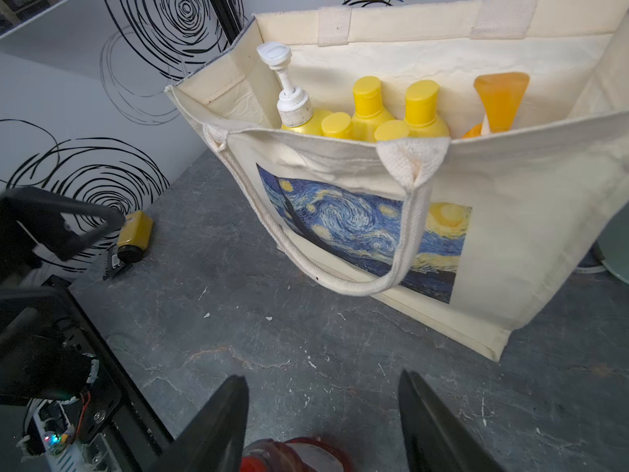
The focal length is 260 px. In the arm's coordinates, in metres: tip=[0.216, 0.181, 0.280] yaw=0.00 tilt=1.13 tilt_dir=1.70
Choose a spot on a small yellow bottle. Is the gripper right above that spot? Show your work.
Small yellow bottle: at (425, 123)
Spot straight below the gripper: (382, 430)
Gap right in the picture ≈ 0.081 m
Gap up in the picture ≈ 0.202 m
Picture right, in the arm's axes = (cos(yaw), sin(yaw)) = (cos(0.00), sin(0.00)) = (1.000, 0.000)
Picture up, in the arm's axes = (-sin(yaw), cos(yaw)) = (0.000, 1.000)
Move = gap right × picture right + gap up × picture up = 0.081 × (1.000, 0.000) + 0.202 × (0.000, 1.000) = (0.081, 0.202) m
Target = tip + move = (0.216, 0.181) + (0.081, 0.202) = (0.297, 0.383) m
Distance to move = √(0.081² + 0.202²) = 0.218 m
Lined up (within 0.02 m)? 0.218 ≥ 0.02, so no
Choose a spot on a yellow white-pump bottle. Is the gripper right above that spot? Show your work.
Yellow white-pump bottle: at (300, 117)
Spot straight below the gripper: (382, 430)
Gap right in the picture ≈ -0.036 m
Gap up in the picture ≈ 0.237 m
Picture right, in the arm's axes = (cos(yaw), sin(yaw)) = (cos(0.00), sin(0.00)) = (1.000, 0.000)
Picture up, in the arm's axes = (-sin(yaw), cos(yaw)) = (0.000, 1.000)
Move = gap right × picture right + gap up × picture up = -0.036 × (1.000, 0.000) + 0.237 × (0.000, 1.000) = (-0.036, 0.237) m
Target = tip + move = (0.216, 0.181) + (-0.036, 0.237) = (0.180, 0.418) m
Distance to move = √((-0.036)² + 0.237²) = 0.240 m
Lined up (within 0.02 m)? 0.240 ≥ 0.02, so no
